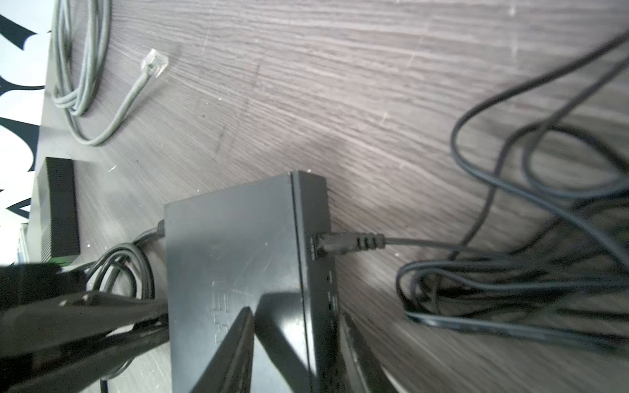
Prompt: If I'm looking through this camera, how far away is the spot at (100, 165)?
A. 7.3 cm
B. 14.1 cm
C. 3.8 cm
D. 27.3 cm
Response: D.

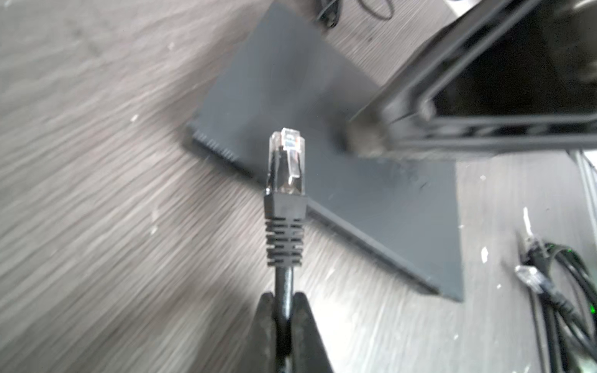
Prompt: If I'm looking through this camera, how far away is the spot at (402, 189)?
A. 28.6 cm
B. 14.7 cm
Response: B.

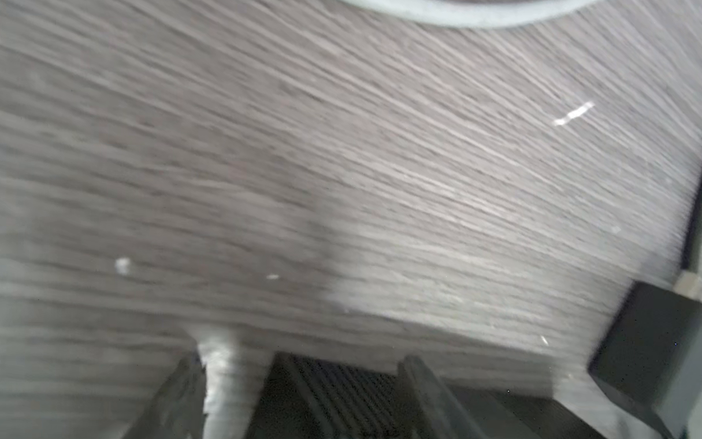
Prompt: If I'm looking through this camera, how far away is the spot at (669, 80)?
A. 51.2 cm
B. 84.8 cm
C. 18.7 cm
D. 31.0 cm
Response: C.

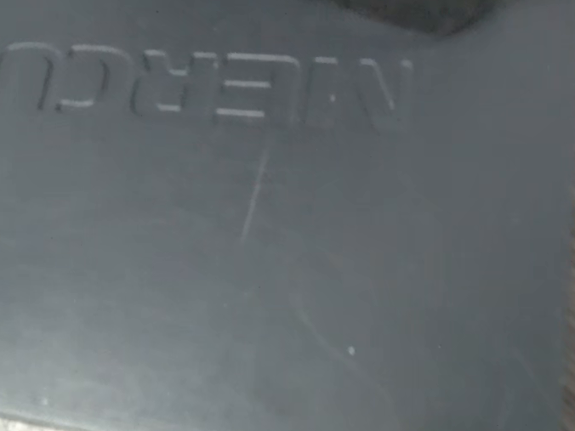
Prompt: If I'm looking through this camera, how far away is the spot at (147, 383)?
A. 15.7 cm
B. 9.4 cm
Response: B.

